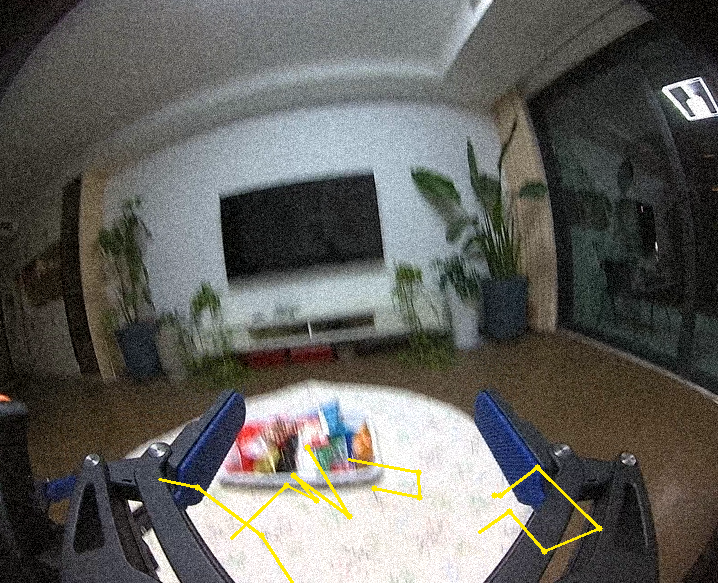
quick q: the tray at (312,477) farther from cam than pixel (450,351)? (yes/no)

no

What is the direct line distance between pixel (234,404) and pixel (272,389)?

1.86 metres

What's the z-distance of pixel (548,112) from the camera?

1.88 metres

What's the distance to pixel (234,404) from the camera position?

0.09 metres

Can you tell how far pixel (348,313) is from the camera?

2.10 metres

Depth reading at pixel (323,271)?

2.32 metres

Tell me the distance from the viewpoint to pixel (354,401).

0.64 metres

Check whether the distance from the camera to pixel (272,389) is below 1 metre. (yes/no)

no

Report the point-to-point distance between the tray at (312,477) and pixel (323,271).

2.04 metres

